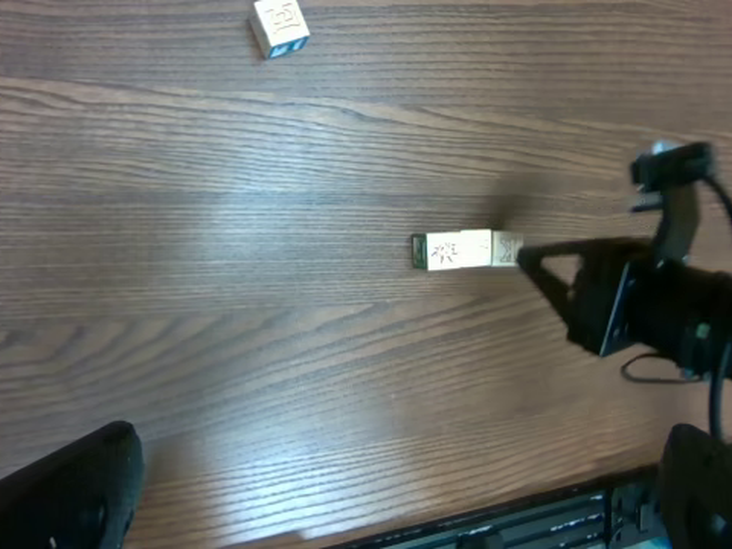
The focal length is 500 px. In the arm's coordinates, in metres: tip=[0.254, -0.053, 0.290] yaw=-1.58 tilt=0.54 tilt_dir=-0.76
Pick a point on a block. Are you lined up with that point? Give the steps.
Block: pixel (278, 23)
Spot straight below the gripper: (242, 292)
Offset right in the image: about 0.022 m
Offset up in the image: about 0.186 m
Image right, in the arm's axes = (cos(yaw), sin(yaw)) = (cos(-1.58), sin(-1.58)) = (-0.009, -1.000)
Image up, in the arm's axes = (-sin(yaw), cos(yaw)) = (1.000, -0.009)
Move = offset right * image right + offset up * image up = 0.022 * (-0.009, -1.000) + 0.186 * (1.000, -0.009) = (0.186, -0.024) m
New position = tip + move = (0.254, -0.053) + (0.186, -0.024) = (0.440, -0.077) m
Distance to move = sqrt(0.186^2 + (-0.024)^2) = 0.188 m
Lined up (within 0.02 m)? 0.188 >= 0.02, so no
